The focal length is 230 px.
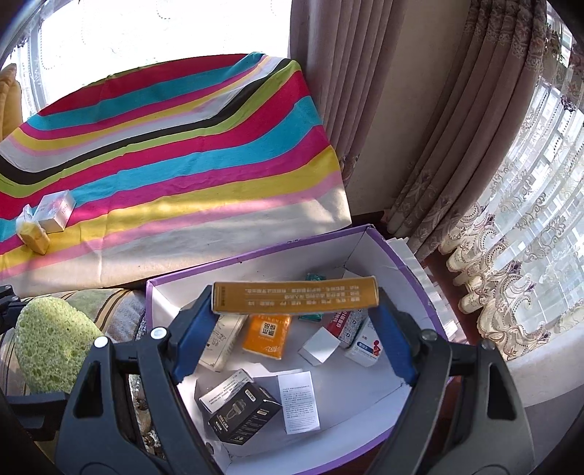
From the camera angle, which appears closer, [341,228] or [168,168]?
[341,228]

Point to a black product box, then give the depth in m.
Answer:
[245, 415], 0.176 m

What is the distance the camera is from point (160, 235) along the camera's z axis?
245 mm

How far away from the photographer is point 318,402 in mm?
235

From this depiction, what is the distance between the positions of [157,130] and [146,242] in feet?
1.07

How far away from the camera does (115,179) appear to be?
296 millimetres

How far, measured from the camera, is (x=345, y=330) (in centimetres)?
28.0

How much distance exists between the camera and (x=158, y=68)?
43.9 centimetres

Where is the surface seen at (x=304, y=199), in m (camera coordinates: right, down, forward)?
(0.013, -0.040, 0.321)

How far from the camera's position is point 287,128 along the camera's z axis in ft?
1.22

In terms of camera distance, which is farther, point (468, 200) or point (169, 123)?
point (468, 200)

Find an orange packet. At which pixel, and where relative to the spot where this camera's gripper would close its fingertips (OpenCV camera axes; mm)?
(267,335), offset (-37, 102, 135)

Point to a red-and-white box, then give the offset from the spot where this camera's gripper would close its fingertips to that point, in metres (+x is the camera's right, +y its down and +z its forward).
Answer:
(345, 325), offset (0.068, 0.099, 0.155)

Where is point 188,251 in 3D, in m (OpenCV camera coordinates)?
(-0.125, 0.027, 0.240)

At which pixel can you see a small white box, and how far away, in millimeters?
[319,350], 247 millimeters

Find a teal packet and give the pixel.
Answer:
(314, 277)

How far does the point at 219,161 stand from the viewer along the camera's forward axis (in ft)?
1.16

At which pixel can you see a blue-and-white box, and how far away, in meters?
(365, 347), 0.256 meters

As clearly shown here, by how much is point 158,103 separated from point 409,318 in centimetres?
71.3

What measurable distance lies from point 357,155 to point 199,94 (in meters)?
0.53

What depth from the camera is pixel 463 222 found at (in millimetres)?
780

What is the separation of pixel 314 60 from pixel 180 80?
1.324 feet

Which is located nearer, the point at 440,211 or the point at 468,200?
the point at 468,200
